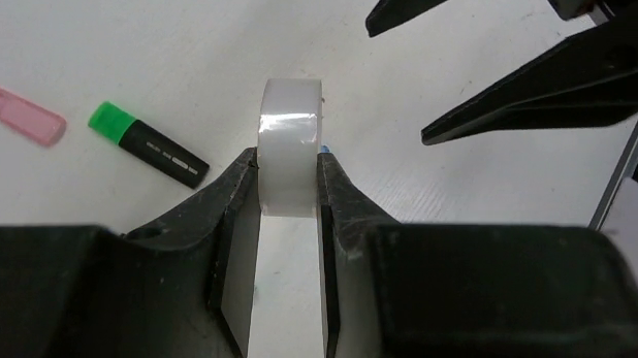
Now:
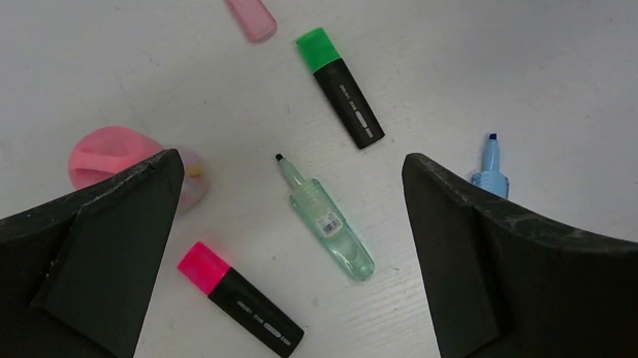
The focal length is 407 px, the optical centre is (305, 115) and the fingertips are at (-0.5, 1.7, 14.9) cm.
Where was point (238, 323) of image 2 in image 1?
out of view
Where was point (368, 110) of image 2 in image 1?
[184, 153]
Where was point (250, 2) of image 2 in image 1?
[25, 111]
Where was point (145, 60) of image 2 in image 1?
out of view
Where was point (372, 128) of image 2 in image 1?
[194, 165]
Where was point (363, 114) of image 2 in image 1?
[181, 157]
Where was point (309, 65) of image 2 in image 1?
[111, 139]
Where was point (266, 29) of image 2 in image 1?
[54, 128]
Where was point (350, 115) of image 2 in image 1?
[167, 164]
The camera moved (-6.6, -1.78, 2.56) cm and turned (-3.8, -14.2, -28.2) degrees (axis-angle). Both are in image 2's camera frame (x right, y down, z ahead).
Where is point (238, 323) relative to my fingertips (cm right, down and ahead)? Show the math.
Match in image 1: out of view, so can't triangulate
Estimated depth ≈ 30.5 cm
Right of the camera ≈ -5.0 cm
Down from the camera ≈ 15.8 cm
From the fingertips = (right, down, depth) − fingertips = (-5.0, 15.8, 30.5) − (-0.5, 1.7, 14.9) = (-4.5, 14.1, 15.6) cm
Would the fingertips close on that exact spot? no
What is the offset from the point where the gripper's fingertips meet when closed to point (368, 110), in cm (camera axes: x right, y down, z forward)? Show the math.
Match in image 1: (184, 153)
Lens distortion: small
Without the rotation = (184, 153) rotated by (3.8, 14.2, 28.2) degrees = (287, 91)
Shift in x = 287 − 368 = -81 px
Pixels from centre = 287 − 305 = -18 px
Depth = (focal length × move right − pixels from centre × move ahead) / shift = (407 × (-6.6) − (-18) × 2.56) / (-81) = (-2686.2 − (-46.08)) / (-81) = -2640.12 / (-81) = 32.6 cm
Right of the camera = (x − centre x) × depth / focal length = (368 − 305) × 32.6 / 407 = 5.0 cm
Down from the camera = (y − centre y) × depth / focal length = (110 − 115) × 32.6 / 407 = -0.4 cm
From the fingertips = (right, down, depth) − fingertips = (5.0, -0.4, 32.6) − (-0.5, 1.7, 14.9) = (5.5, -2.1, 17.7) cm
Would the fingertips close on that exact spot? no
